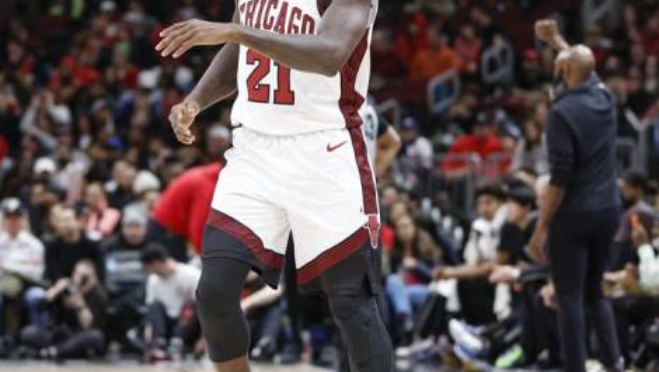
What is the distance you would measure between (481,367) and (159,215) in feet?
8.10

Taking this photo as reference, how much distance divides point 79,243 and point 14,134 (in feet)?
20.4

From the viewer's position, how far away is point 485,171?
1885 centimetres

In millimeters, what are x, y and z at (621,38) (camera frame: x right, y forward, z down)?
(3626, 23615, -1826)

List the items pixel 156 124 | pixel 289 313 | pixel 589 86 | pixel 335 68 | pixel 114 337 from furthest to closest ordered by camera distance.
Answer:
pixel 156 124 > pixel 114 337 > pixel 289 313 > pixel 589 86 > pixel 335 68

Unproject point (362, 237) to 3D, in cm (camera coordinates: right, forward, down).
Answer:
(11, 613, 17)

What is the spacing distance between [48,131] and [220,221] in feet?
51.1

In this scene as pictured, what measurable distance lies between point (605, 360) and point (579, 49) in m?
1.63

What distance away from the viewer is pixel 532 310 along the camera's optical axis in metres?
12.9

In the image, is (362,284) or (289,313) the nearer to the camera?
(362,284)

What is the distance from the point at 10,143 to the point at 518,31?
760 cm

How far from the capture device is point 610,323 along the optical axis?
9.99 meters

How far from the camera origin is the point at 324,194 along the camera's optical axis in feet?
20.0

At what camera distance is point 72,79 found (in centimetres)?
2352

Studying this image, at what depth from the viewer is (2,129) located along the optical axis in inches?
862

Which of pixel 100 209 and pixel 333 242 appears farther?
pixel 100 209

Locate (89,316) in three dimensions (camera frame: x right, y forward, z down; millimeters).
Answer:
(-1985, 15768, 1076)

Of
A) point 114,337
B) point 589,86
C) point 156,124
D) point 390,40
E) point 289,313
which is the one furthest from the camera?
point 390,40

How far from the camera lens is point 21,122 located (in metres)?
22.0

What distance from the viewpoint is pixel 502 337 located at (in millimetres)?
13562

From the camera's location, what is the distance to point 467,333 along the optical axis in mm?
13211

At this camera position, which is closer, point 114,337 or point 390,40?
point 114,337

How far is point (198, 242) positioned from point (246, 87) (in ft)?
22.8
